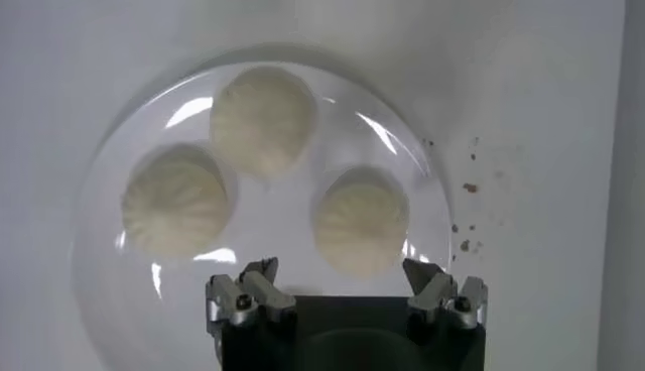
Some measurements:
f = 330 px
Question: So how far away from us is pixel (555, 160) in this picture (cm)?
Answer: 32.0 cm or so.

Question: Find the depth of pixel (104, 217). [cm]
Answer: Close to 26.3 cm.

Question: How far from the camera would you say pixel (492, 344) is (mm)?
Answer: 324 mm.

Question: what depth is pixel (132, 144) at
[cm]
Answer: 25.9 cm.

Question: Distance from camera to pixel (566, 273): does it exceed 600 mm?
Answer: no

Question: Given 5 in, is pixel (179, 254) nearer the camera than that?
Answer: no

